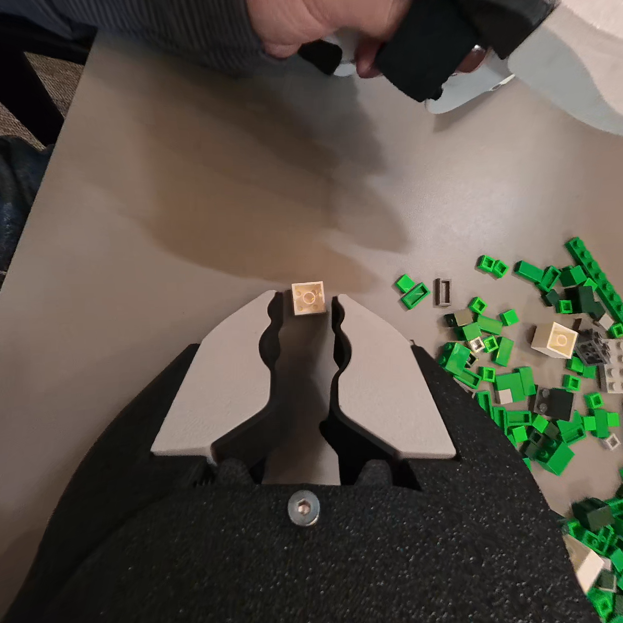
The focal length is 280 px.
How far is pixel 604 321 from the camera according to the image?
172 millimetres

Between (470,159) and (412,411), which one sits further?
(470,159)

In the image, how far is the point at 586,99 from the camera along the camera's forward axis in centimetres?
8.6

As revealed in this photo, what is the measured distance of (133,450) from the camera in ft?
0.20

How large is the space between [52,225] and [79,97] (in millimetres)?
70

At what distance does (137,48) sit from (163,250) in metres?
0.11

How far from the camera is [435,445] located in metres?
0.06

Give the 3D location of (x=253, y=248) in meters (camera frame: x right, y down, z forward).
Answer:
(-0.031, -0.034, 0.150)

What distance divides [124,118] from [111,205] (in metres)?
0.05

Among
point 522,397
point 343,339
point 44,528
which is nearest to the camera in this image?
point 343,339

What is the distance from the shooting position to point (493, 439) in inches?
2.57

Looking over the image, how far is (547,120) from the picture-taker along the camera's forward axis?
0.19m

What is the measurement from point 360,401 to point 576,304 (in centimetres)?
17.7

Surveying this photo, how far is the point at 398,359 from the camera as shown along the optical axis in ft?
0.29

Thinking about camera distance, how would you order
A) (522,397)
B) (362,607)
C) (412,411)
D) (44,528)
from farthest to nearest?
(522,397) > (44,528) > (412,411) > (362,607)

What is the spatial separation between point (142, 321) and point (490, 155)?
22.6 cm

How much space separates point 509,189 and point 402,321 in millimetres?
111

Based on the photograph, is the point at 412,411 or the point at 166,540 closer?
the point at 166,540

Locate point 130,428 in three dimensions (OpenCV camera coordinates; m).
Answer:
(-0.043, 0.028, 0.065)

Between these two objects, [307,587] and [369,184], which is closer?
[307,587]

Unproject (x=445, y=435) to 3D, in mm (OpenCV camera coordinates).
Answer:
(32, 30, 66)

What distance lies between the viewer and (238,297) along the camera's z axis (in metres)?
0.15

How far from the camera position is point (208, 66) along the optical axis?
0.15m
